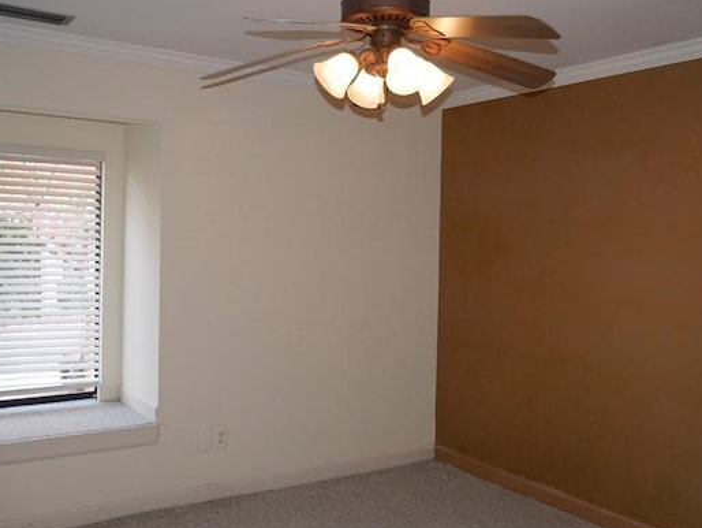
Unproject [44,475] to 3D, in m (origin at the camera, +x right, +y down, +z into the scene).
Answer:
(-1.46, 1.01, 3.55)

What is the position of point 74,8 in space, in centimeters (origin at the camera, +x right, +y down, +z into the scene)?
(-115, -106, 307)

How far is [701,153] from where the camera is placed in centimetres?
332

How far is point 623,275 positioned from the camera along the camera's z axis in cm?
366

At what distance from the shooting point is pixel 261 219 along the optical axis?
412cm

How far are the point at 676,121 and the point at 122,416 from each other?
3.19 meters

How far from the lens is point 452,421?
185 inches

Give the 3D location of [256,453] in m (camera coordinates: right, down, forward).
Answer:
(-0.54, 1.07, 4.17)

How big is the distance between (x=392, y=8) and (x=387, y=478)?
311cm

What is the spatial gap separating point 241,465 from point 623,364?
2131 mm

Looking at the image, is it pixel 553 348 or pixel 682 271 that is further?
pixel 553 348

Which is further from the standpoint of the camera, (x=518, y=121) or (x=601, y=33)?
(x=518, y=121)

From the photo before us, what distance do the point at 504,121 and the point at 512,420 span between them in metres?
1.76

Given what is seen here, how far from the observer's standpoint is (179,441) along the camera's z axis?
3.93 m

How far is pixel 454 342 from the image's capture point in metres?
4.69

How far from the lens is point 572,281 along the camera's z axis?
3914mm

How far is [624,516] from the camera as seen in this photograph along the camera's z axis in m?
3.65

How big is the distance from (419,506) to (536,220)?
5.60ft

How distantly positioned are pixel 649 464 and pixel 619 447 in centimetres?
17

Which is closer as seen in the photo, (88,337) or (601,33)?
(601,33)

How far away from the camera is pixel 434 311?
4.80 meters
